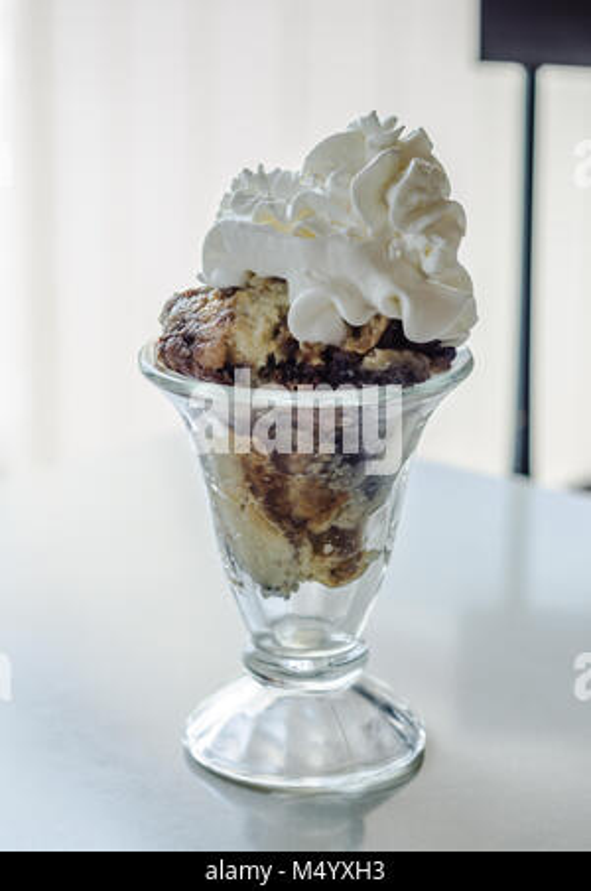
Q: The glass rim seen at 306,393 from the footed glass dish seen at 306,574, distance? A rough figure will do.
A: 7 centimetres
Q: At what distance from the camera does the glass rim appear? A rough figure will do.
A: I'd estimate 64 centimetres.
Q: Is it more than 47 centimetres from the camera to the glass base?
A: Yes
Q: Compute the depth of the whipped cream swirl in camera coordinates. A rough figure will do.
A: Around 66 centimetres.
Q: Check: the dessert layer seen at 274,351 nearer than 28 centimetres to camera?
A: No
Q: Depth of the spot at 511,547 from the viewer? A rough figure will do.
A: About 89 centimetres from the camera.
